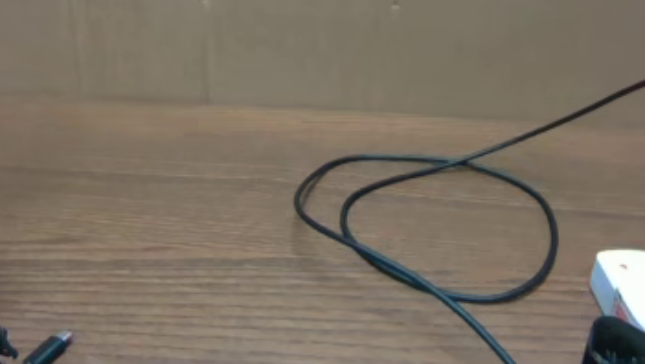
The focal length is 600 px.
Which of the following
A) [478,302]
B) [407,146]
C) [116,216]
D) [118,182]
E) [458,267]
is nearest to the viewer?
[478,302]

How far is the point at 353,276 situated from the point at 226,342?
0.10m

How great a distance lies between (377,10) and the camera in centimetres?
58.0

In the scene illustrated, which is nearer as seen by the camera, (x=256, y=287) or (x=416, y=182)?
(x=256, y=287)

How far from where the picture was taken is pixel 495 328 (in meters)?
0.36

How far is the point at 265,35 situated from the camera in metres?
0.60

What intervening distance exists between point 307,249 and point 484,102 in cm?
29.0

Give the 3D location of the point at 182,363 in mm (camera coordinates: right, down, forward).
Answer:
(-77, 99, 335)

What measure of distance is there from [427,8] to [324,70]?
0.397 ft

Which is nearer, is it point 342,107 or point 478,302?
point 478,302

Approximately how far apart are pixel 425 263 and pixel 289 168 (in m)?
0.16

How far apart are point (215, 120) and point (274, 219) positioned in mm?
189

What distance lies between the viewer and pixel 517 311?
0.38 metres

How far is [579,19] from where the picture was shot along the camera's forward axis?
22.35 inches

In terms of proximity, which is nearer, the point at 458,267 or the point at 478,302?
the point at 478,302

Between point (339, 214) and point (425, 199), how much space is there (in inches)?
2.89

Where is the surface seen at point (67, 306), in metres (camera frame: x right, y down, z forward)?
(-0.158, 0.076, 0.369)

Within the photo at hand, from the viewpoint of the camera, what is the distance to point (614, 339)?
0.09 metres

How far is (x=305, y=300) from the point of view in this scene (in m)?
0.38

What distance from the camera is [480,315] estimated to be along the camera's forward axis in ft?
1.23

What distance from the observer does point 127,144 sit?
555 millimetres

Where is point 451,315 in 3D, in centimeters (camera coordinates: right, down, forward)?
(7.7, 8.0, 37.4)

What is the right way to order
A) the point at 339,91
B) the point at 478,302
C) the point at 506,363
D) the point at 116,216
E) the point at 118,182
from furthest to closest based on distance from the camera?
the point at 339,91
the point at 118,182
the point at 116,216
the point at 478,302
the point at 506,363
